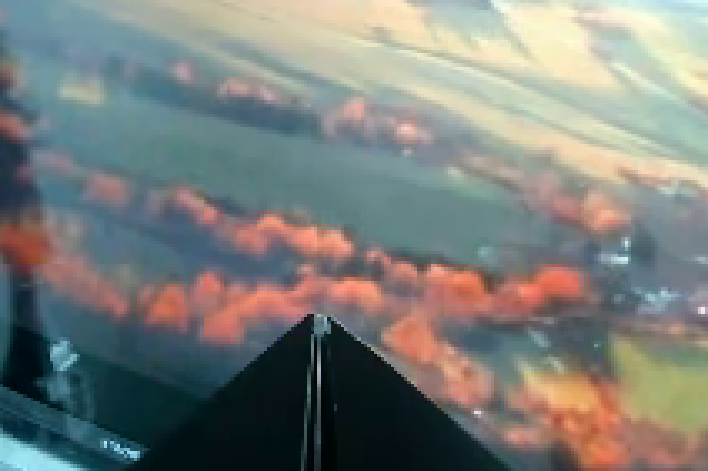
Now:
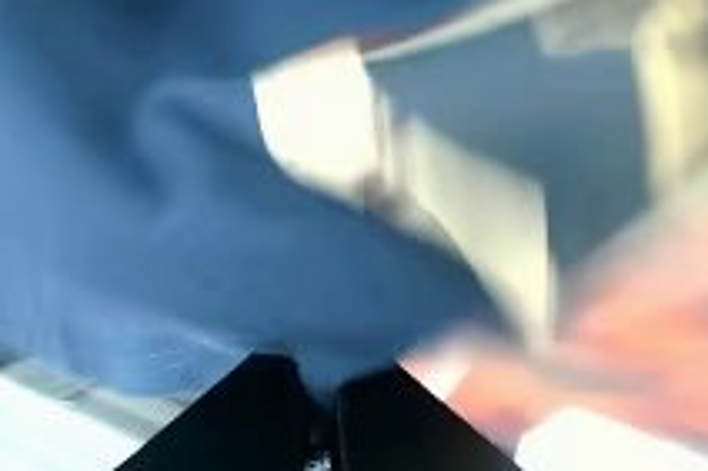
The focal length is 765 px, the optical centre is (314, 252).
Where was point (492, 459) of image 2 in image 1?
on the gripper
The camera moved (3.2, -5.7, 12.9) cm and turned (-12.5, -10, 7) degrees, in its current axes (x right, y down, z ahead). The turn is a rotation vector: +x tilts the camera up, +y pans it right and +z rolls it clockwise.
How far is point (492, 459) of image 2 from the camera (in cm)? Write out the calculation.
In image 1: it moves with the camera, so can't triangulate
Depth by eye ≈ 15.0 cm
